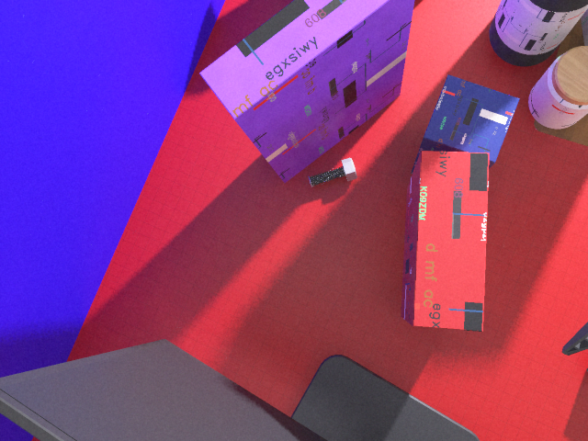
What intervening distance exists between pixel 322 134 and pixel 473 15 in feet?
0.900

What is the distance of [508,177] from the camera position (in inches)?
30.38

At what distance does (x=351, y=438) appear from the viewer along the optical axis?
750 millimetres

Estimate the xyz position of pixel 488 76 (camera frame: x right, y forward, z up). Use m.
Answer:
(0.250, 0.789, 0.185)

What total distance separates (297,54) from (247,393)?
1.235ft

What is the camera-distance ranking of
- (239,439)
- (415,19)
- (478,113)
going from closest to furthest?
(239,439) < (478,113) < (415,19)

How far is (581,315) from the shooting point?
74.3cm

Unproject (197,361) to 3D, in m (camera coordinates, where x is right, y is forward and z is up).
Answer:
(-0.109, 0.697, -0.160)

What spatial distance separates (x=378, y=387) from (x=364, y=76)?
37.4 cm

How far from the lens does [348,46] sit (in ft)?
1.738

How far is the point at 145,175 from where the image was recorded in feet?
2.698

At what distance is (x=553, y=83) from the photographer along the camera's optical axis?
2.229 feet

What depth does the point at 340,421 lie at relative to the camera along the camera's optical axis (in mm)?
753

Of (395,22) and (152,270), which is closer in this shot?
(395,22)

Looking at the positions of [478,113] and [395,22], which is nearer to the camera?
[395,22]

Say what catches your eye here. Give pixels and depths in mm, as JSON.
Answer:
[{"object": "bolt", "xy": [337, 173], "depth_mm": 781}, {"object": "box", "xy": [469, 119], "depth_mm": 598}]

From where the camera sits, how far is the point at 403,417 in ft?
2.444

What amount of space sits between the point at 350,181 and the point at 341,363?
231mm
